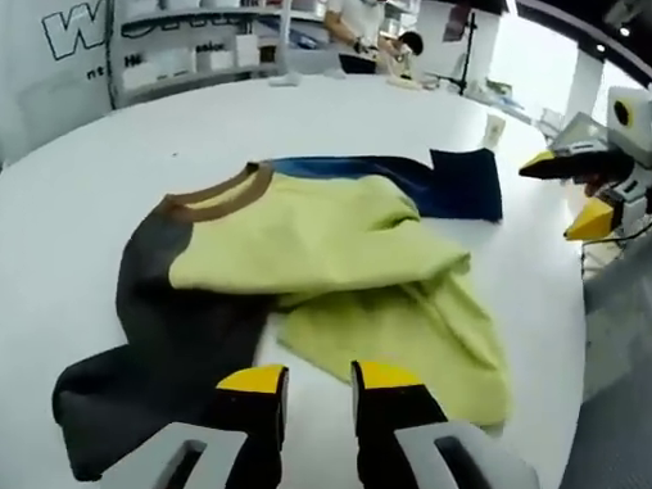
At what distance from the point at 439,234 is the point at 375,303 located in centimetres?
14.0

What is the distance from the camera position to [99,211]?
249 millimetres

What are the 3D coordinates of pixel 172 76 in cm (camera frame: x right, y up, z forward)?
(-124.0, 135.8, 164.0)

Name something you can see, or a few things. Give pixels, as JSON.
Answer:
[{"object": "white table", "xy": [46, 200]}]

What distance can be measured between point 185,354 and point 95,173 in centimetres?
38.7

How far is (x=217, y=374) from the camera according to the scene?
0.137m

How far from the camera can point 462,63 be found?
163.9 centimetres

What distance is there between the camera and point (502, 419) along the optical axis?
12.4cm

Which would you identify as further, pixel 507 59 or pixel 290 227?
pixel 507 59

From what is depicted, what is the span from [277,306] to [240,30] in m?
3.198

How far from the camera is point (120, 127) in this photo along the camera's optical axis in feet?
1.627

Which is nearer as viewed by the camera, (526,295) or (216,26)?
(526,295)

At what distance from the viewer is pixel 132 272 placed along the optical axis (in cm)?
16.6

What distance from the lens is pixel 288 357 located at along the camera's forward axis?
0.534 ft

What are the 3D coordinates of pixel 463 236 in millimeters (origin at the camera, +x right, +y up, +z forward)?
(156, 8, 281)

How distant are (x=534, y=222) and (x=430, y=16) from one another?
5663 mm

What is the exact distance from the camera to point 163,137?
1.407 ft

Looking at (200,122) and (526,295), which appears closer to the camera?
(526,295)
